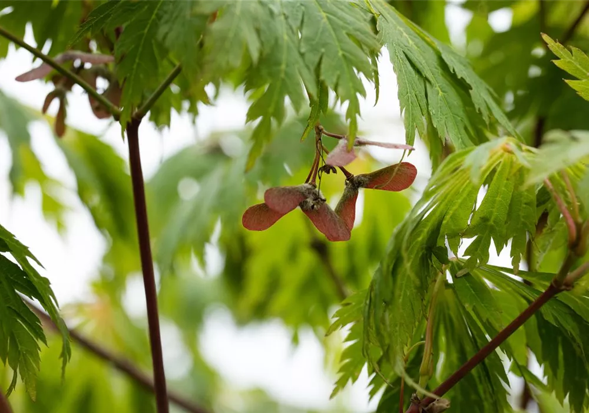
Depth comparison between the leaf stalk located at x=430, y=335 and the spot at pixel x=211, y=54: which is farther?
The leaf stalk located at x=430, y=335.

How far is the pink winged seed located at x=350, y=154 from where the picture was taken (millimetres)? No need to be exact.
About 302 millimeters.

How far is it from the pink winged seed located at x=350, y=154 over to the leaf stalk located at x=430, y=335 (millimetres)? No need to be exact.
About 71 millimeters.

How far does the spot at pixel x=30, y=334 lie from the point of view of this shot (millimetres)? No need to be exact.
About 328 millimeters.

need distance the spot at pixel x=211, y=54 to the spot at pixel x=343, y=84
I need it in millimetres. No need to be exact.
About 42 millimeters.

Depth to the spot at pixel x=499, y=192, please. I need it in millimetres. No need to be exact.
About 311 millimeters.

How far is the spot at pixel x=30, y=334 away from the spot at pixel x=499, y=192 (millimetres)? No need to be exact.
About 167 millimeters.

Depth of the spot at pixel x=343, y=84 from the viewer (millimetres)? No need to be exact.
About 288 millimeters.

